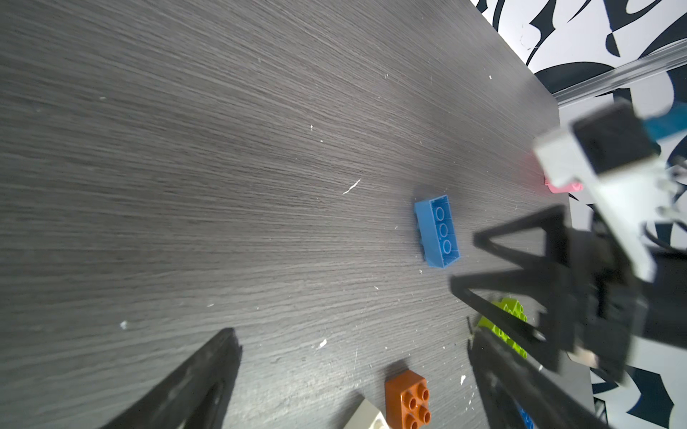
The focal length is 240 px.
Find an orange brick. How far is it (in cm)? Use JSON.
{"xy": [409, 414], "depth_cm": 19.3}
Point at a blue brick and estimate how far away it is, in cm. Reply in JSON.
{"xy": [433, 210], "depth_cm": 23.3}
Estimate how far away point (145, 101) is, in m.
0.131
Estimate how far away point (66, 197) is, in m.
0.110
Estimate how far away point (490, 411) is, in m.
0.082
